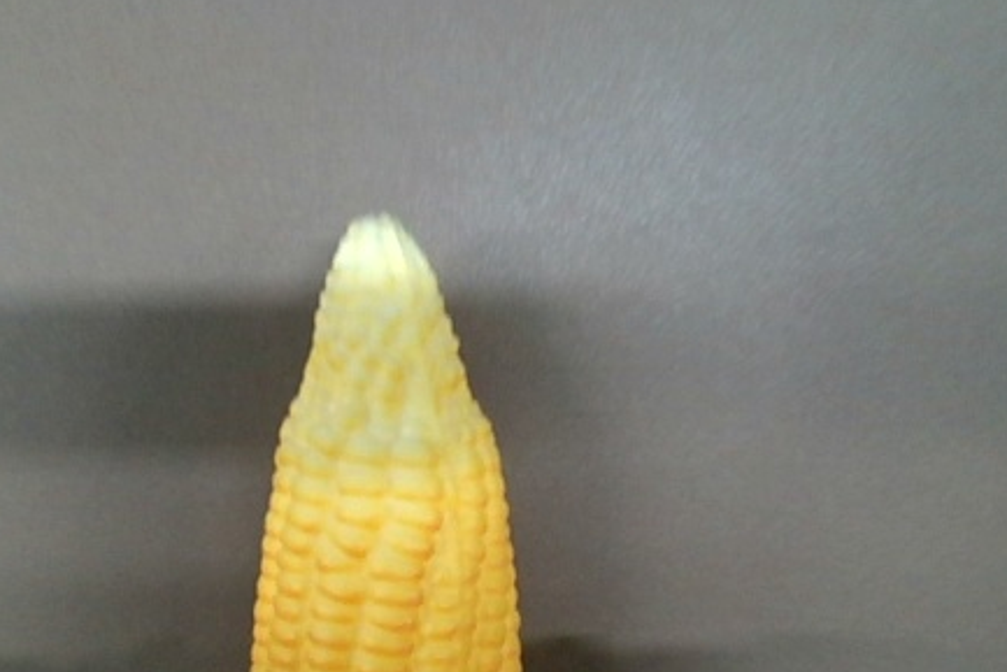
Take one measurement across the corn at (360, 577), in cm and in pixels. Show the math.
Actual size ≈ 4.0 cm
Edge pixels: (259, 577), (515, 577)
Size in pixels = 515 - 259 = 256 px
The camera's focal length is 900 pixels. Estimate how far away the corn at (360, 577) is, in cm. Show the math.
Distance = focal length * actual size / size in pixels = 900 * 4.0 / 256 = 14.1 cm
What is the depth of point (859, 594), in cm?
16.6
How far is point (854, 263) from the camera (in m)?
0.159
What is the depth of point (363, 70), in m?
0.156
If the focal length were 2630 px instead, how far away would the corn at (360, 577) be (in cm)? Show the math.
Distance = focal length * actual size / size in pixels = 2630 * 4.0 / 256 = 41.1 cm
